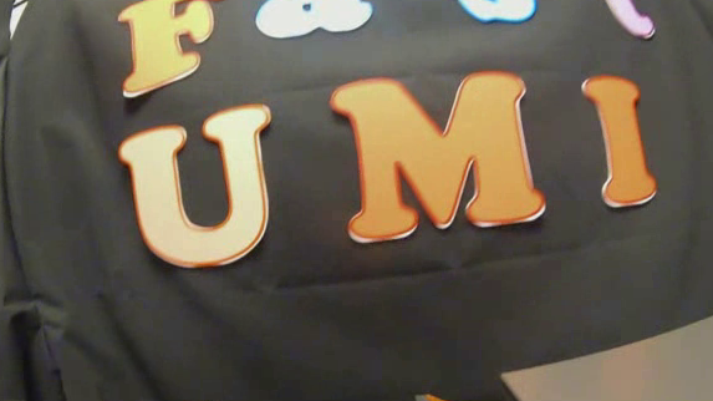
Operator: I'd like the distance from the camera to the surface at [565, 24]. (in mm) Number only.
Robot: 778
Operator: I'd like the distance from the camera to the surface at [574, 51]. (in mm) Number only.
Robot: 767
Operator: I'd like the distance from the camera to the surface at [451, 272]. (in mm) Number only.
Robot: 722
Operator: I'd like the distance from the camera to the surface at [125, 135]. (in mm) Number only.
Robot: 769
